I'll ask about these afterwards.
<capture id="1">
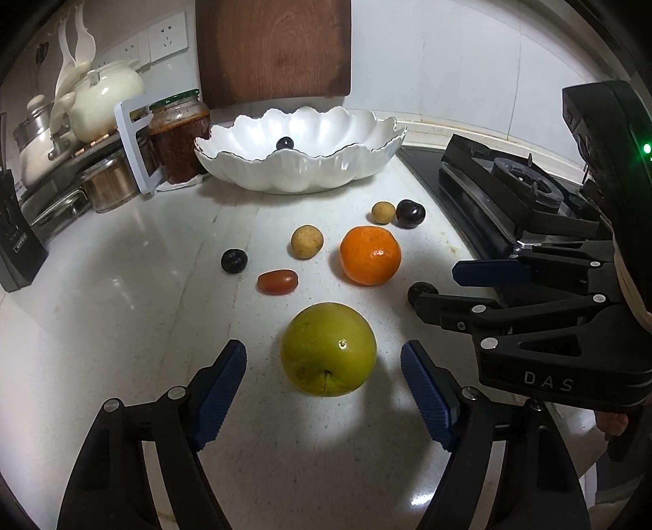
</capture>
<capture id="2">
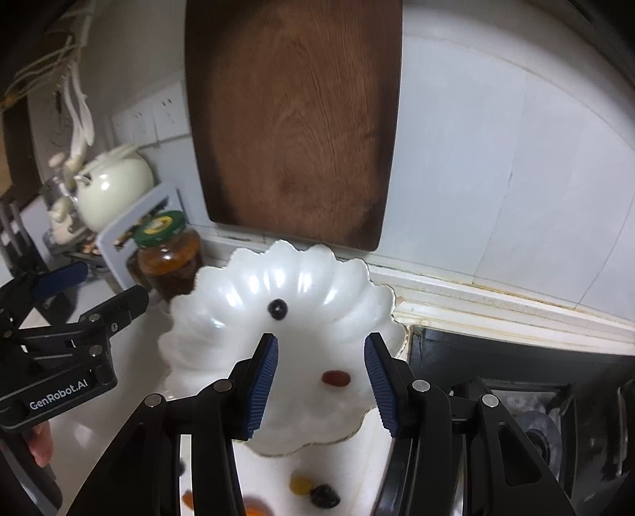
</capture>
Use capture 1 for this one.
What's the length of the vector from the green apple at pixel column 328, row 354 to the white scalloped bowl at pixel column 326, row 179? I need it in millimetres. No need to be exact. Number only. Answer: 190
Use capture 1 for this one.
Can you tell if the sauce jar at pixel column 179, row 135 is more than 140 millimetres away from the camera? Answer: yes
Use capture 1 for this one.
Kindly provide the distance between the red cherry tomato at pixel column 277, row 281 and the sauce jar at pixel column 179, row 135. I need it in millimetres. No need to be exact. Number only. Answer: 286
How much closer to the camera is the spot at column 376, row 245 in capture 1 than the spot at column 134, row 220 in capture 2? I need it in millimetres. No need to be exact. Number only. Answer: 115
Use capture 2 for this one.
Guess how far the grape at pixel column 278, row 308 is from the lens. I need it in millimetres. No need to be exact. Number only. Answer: 322
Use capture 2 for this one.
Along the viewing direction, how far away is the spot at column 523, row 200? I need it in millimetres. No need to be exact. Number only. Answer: 214
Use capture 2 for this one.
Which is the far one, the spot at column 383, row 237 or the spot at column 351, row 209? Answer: spot at column 383, row 237
